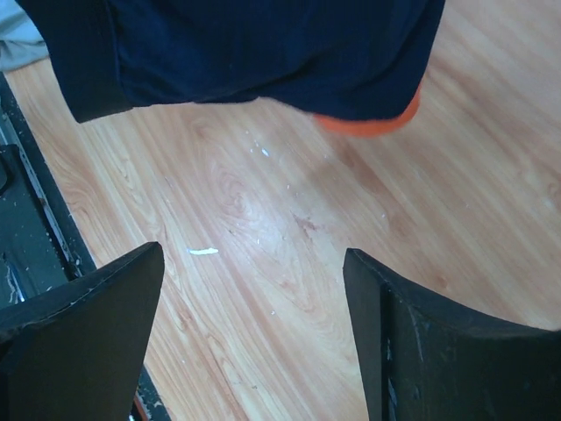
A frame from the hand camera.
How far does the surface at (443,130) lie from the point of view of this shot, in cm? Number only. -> 29.2
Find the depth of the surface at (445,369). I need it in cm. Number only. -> 6.4
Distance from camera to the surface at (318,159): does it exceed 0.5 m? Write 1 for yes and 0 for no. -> 0
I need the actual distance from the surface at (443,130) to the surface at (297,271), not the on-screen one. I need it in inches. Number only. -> 6.3
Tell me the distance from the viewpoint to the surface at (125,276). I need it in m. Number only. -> 0.110
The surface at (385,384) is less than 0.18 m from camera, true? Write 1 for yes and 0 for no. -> 1
